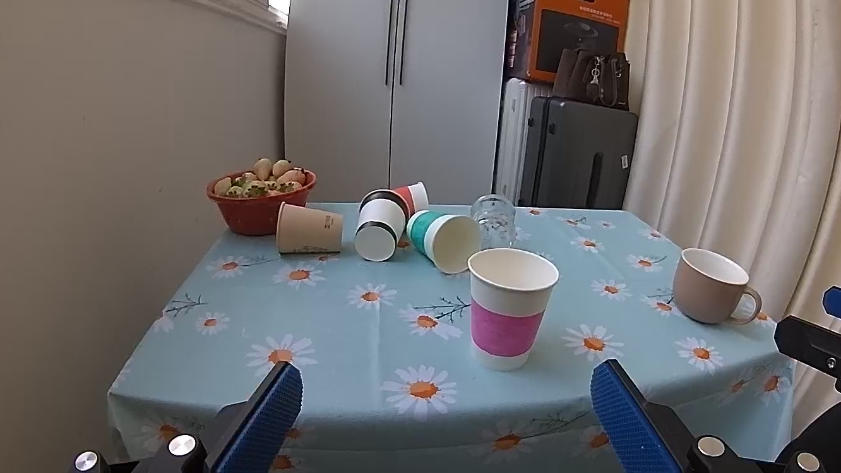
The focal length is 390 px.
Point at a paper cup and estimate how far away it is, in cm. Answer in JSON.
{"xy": [504, 326], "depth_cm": 30.8}
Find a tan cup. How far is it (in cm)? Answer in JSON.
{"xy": [711, 283], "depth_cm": 38.0}
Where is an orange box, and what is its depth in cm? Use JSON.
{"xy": [567, 7], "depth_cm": 129.3}
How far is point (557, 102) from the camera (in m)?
1.301
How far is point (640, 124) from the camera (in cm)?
130.9
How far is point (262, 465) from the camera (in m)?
0.078
